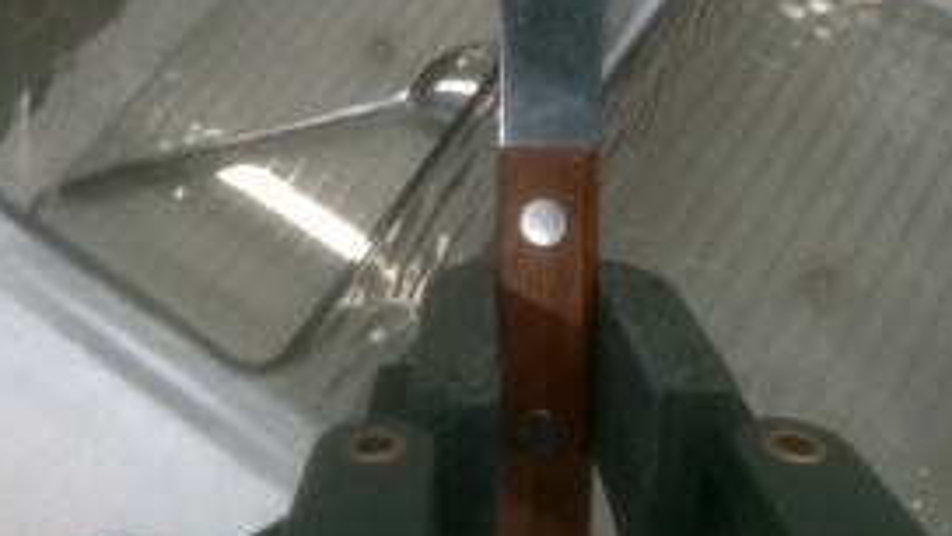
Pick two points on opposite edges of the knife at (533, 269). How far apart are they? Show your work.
Physical size ≈ 1.1 cm
Endpoints: (494, 268), (596, 271)
Size in the image = √((596 - 494)² + (271 - 268)²) = 102 px
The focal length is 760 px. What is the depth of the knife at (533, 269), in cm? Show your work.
Distance from the camera = focal length × physical size / size in the image = 760 × 1.1 / 102 = 8.2 cm
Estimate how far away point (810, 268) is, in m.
0.251
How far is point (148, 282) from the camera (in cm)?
26.5
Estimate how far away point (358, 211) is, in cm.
26.9
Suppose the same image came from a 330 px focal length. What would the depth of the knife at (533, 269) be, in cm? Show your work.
Distance from the camera = focal length × physical size / size in the image = 330 × 1.1 / 102 = 3.6 cm
